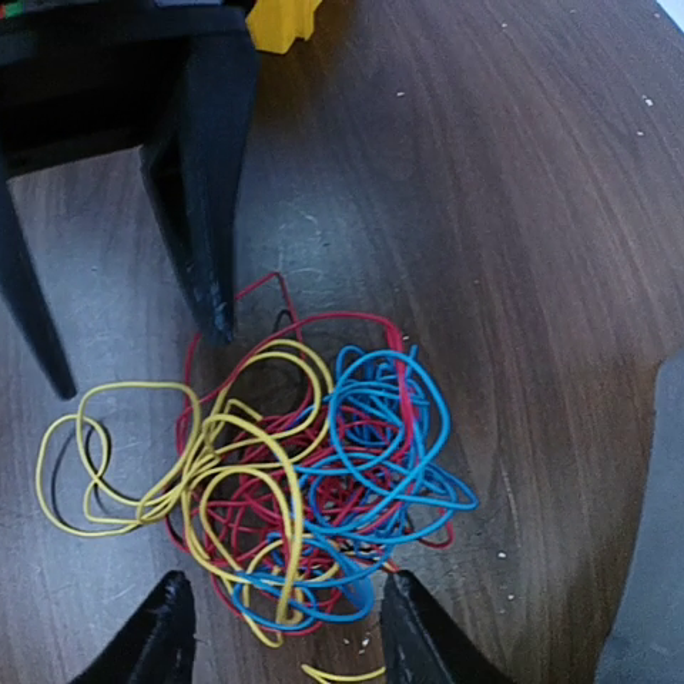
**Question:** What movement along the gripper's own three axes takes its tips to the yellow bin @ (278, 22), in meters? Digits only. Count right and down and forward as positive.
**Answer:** [-0.004, -0.170, 0.273]

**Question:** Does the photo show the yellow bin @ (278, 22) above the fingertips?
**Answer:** yes

